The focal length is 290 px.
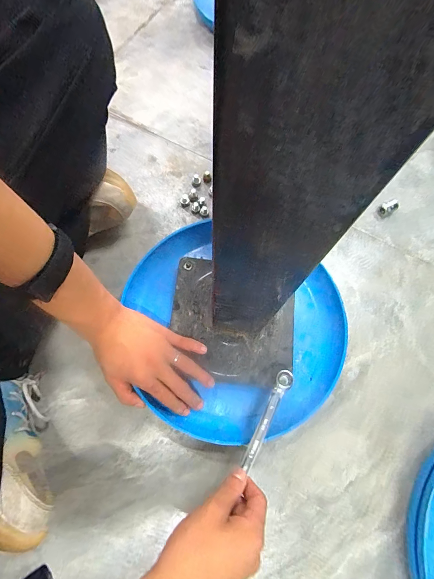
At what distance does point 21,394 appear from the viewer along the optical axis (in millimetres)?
325

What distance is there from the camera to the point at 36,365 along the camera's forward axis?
36.0 cm

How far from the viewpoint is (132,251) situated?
1.417 ft

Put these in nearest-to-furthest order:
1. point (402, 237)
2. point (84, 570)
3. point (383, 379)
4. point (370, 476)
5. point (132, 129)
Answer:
point (84, 570) < point (370, 476) < point (383, 379) < point (402, 237) < point (132, 129)

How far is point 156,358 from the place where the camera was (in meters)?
0.330

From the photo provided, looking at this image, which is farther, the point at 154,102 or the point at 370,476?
the point at 154,102

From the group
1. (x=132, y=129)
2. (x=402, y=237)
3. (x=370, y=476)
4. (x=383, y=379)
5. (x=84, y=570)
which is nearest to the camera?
(x=84, y=570)

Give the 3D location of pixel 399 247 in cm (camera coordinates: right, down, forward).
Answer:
(29.0, -6.7, 45.9)

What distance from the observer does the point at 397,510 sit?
33.8cm

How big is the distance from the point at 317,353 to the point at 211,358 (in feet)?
0.477

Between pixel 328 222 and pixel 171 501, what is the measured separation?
0.362 m

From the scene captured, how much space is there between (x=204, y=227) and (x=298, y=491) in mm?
359

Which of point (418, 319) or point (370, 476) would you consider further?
point (418, 319)

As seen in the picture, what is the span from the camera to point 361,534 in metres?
0.331

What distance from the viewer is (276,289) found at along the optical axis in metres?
0.200

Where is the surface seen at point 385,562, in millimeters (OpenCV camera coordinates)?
(192, 310, 325)

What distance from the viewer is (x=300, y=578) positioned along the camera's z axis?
1.031 ft

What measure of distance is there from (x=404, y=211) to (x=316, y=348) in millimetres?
291

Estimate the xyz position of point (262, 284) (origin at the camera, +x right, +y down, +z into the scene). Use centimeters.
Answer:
(3.1, -0.3, 19.5)

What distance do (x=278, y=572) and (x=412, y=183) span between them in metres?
0.593

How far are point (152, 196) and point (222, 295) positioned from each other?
12.20 inches

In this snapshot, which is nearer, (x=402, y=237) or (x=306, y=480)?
(x=306, y=480)

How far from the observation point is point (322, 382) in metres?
0.371
